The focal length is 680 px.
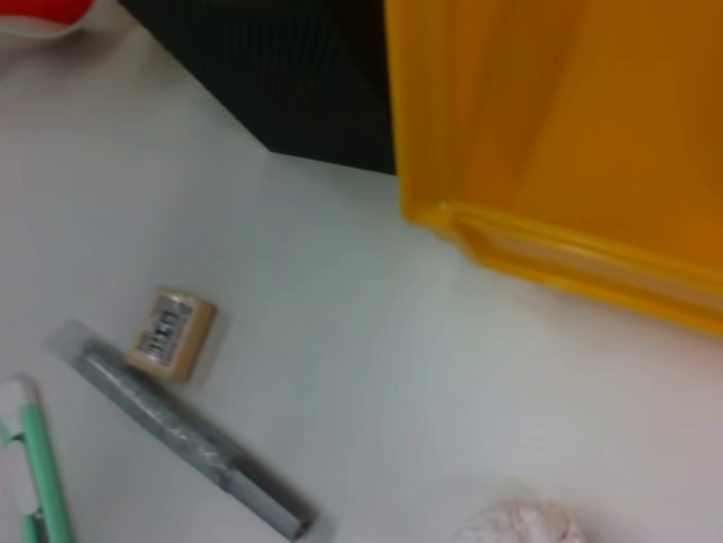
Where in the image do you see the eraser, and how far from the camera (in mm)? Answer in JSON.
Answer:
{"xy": [170, 335], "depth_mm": 258}

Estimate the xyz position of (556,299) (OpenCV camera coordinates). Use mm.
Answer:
(63, 9, 232)

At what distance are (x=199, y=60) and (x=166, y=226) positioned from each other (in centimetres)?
9.4

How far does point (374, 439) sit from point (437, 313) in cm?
4.9

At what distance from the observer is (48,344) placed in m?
0.286

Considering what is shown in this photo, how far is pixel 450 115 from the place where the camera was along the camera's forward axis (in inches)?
6.60

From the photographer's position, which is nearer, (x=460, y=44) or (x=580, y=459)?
(x=460, y=44)

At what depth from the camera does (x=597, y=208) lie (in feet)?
0.767

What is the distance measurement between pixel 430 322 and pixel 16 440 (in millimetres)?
168

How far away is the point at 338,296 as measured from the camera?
25.5 centimetres

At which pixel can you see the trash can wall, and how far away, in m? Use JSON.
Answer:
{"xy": [555, 126], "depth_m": 0.245}

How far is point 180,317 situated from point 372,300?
0.240ft

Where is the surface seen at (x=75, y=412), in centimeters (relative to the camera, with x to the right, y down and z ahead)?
(-11.7, 5.5, 27.4)

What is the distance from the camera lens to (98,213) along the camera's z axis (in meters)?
0.297

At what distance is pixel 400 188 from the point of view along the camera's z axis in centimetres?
18.0

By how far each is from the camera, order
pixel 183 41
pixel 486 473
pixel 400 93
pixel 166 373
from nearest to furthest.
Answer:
pixel 400 93, pixel 183 41, pixel 486 473, pixel 166 373

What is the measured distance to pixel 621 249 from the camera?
171 millimetres

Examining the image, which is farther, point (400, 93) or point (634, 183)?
point (634, 183)

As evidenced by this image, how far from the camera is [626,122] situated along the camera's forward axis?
23.8 centimetres
